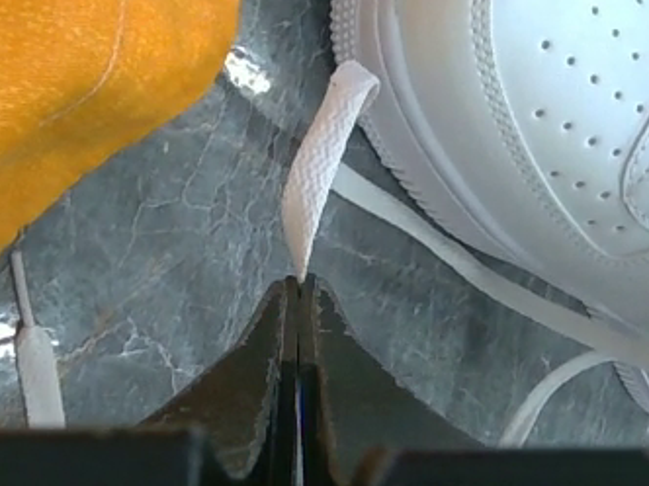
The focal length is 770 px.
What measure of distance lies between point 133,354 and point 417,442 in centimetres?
12.6

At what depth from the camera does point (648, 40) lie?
18.0 centimetres

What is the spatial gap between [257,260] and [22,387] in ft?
0.216

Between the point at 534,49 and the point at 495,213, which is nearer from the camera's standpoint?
the point at 534,49

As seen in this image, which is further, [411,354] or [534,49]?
[411,354]

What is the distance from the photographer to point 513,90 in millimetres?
172

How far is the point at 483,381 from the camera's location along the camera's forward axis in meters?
0.273

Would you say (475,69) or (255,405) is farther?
(475,69)

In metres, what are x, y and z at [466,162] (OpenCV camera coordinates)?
(0.035, -0.020, 0.192)

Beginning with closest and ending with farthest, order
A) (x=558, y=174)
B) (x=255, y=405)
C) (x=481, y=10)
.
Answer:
1. (x=255, y=405)
2. (x=481, y=10)
3. (x=558, y=174)

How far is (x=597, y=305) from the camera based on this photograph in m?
0.233

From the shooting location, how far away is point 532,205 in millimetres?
195

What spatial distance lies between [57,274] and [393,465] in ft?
0.509

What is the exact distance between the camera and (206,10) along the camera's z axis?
0.522 ft

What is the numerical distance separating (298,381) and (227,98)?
0.344ft

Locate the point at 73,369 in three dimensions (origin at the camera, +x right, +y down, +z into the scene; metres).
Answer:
(-0.060, 0.030, 0.184)

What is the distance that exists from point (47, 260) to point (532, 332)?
0.178m

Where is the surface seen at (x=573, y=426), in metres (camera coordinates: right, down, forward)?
(0.099, 0.073, 0.311)

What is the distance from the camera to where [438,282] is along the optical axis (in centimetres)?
24.7

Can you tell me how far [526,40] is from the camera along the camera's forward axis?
16.7cm

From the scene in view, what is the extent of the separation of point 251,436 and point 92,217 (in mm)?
112

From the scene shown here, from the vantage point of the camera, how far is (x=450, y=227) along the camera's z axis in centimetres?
23.3

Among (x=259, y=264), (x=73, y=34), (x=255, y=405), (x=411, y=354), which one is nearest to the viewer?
(x=255, y=405)
